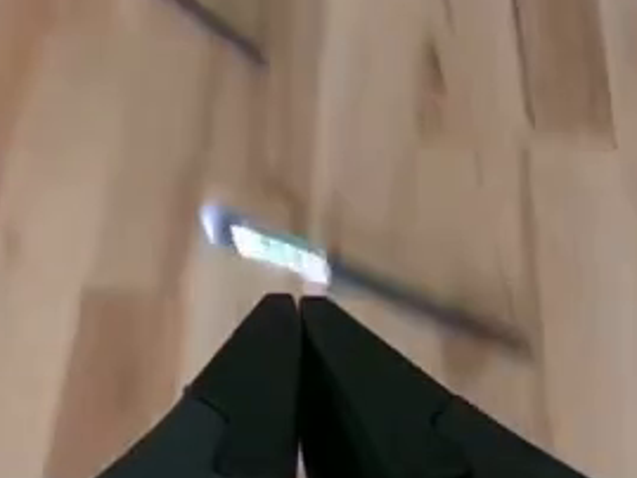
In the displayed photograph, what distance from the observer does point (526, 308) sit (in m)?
0.316

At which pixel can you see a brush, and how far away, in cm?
[351, 273], 31.3 cm

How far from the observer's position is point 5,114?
0.329m

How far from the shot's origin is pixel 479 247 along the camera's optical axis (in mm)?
324

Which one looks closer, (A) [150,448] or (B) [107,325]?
(A) [150,448]

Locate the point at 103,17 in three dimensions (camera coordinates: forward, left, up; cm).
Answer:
(35.5, 10.4, 10.6)

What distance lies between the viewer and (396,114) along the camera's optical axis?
0.347 m

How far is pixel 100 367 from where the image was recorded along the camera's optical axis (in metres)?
0.289

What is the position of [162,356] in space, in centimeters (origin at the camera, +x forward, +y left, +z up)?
(29.4, 6.1, -4.5)

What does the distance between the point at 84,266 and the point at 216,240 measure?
0.180 feet

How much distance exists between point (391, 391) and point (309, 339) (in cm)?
1.6

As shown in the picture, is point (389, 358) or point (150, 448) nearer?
point (150, 448)

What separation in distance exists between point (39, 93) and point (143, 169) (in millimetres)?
64

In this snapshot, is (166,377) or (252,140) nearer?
(166,377)

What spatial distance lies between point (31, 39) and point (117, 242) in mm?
115

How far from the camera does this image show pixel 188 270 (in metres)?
0.309

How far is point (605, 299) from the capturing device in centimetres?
32.0

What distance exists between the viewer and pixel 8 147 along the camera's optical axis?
323 millimetres
